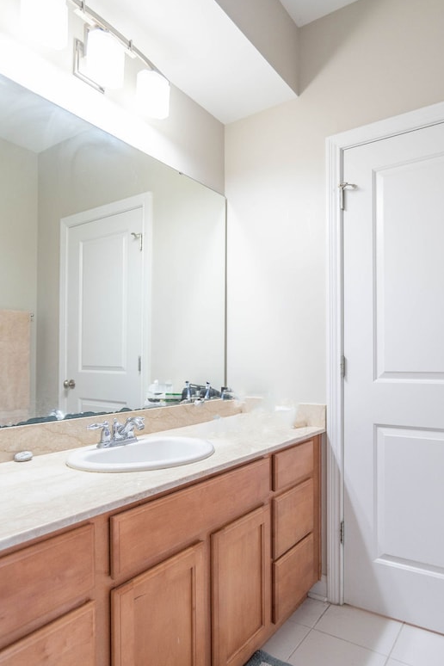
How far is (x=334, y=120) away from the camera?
194cm

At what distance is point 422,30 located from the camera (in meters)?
1.72

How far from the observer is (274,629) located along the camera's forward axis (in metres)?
1.54

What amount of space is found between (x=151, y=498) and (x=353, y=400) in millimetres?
1096

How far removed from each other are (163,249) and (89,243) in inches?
16.9

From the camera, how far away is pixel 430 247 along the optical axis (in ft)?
5.48

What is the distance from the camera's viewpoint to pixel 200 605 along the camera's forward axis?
1.18 m

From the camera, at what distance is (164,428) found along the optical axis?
5.88ft

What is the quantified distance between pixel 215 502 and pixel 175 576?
23cm

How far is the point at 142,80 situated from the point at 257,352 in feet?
4.17

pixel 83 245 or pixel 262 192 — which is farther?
pixel 262 192

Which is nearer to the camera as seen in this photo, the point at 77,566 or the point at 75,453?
the point at 77,566

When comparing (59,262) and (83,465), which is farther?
(59,262)

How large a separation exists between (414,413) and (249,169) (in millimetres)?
1430

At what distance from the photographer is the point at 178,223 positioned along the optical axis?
201 cm

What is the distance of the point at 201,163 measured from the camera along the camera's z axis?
84.2 inches

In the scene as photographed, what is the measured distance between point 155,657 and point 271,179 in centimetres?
194

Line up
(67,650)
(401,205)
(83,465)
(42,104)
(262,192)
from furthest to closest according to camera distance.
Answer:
(262,192)
(401,205)
(42,104)
(83,465)
(67,650)

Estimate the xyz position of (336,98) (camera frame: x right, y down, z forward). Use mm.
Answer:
(526, -1079, 1941)

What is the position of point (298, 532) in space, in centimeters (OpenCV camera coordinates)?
(31, 80, 170)

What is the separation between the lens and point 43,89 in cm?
141

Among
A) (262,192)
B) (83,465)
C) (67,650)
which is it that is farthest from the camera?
(262,192)

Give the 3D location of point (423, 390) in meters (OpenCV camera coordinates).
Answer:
(0.81, 0.23, 1.68)
